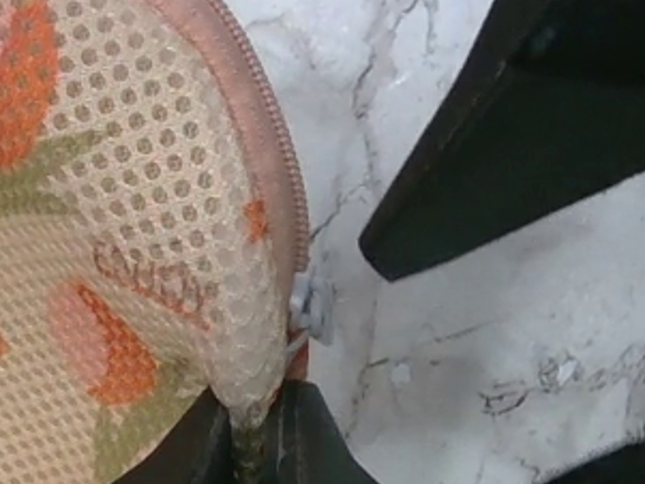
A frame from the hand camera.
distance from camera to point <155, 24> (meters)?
0.125 meters or so.

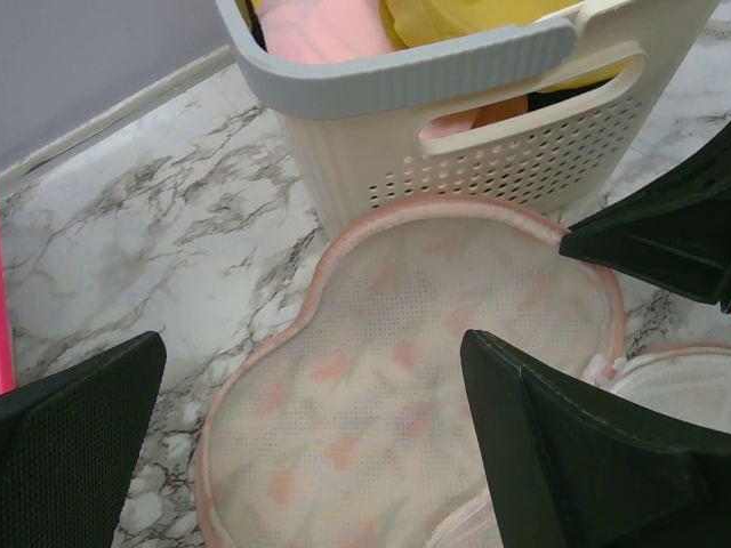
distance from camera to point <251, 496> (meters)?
0.318 meters or so.

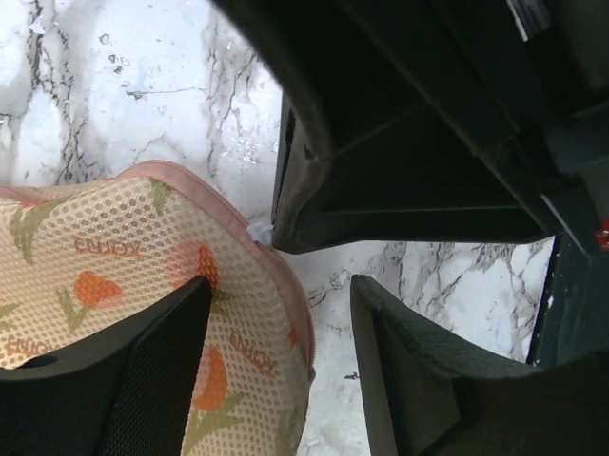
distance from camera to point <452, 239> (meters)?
0.108 meters or so.

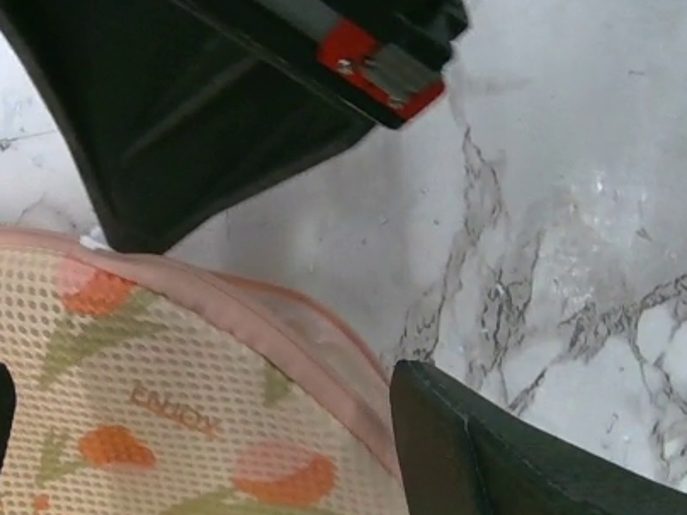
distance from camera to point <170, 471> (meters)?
0.188 meters or so.

